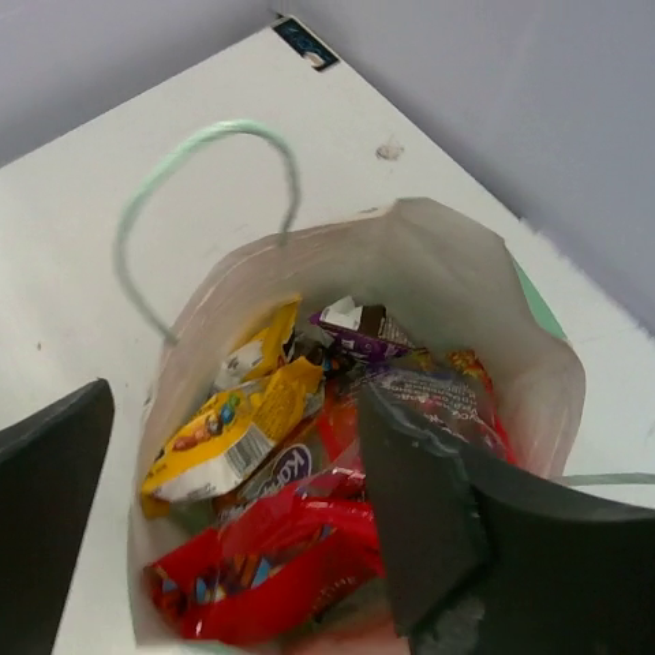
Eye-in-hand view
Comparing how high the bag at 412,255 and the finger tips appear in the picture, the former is higher.
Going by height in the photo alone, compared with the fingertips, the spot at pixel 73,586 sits lower.
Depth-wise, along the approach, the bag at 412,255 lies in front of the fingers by 14.2 cm.
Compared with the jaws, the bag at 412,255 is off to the right.
